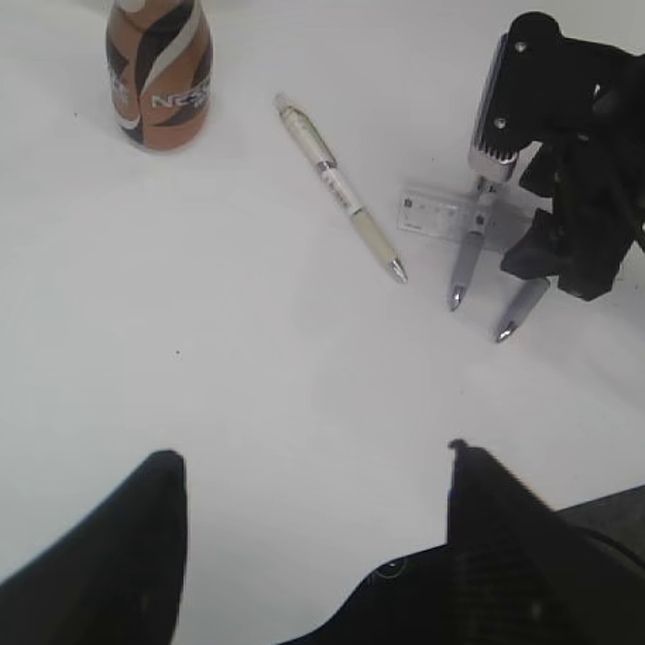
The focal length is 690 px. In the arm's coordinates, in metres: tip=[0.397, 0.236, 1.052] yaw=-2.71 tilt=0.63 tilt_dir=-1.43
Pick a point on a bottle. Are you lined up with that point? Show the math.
Bottle: pixel (157, 38)
Going straight down, the gripper lands at: (208, 486)
Offset right in the picture ≈ -0.039 m
Offset up in the picture ≈ 0.213 m
Picture right, in the arm's axes = (cos(yaw), sin(yaw)) = (cos(-2.71), sin(-2.71)) = (-0.908, -0.418)
Picture up, in the arm's axes = (-sin(yaw), cos(yaw)) = (0.418, -0.908)
Move = offset right × picture right + offset up × picture up = -0.039 × (-0.908, -0.418) + 0.213 × (0.418, -0.908) = (0.124, -0.177) m
Goal = tip + move = (0.397, 0.236) + (0.124, -0.177) = (0.521, 0.059) m
Distance to move = √(0.124² + (-0.177)²) = 0.216 m
Lined up (within 0.02 m)? 0.216 ≥ 0.02, so no
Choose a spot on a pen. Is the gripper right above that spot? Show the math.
Pen: pixel (301, 127)
Going straight down, the gripper lands at: (208, 486)
Offset right in the picture ≈ 0.051 m
Offset up in the picture ≈ 0.228 m
Picture right, in the arm's axes = (cos(yaw), sin(yaw)) = (cos(-2.71), sin(-2.71)) = (-0.908, -0.418)
Picture up, in the arm's axes = (-sin(yaw), cos(yaw)) = (0.418, -0.908)
Move = offset right × picture right + offset up × picture up = 0.051 × (-0.908, -0.418) + 0.228 × (0.418, -0.908) = (0.049, -0.228) m
Goal = tip + move = (0.397, 0.236) + (0.049, -0.228) = (0.446, 0.008) m
Distance to move = √(0.049² + (-0.228)²) = 0.233 m
Lined up (within 0.02 m)? 0.233 ≥ 0.02, so no
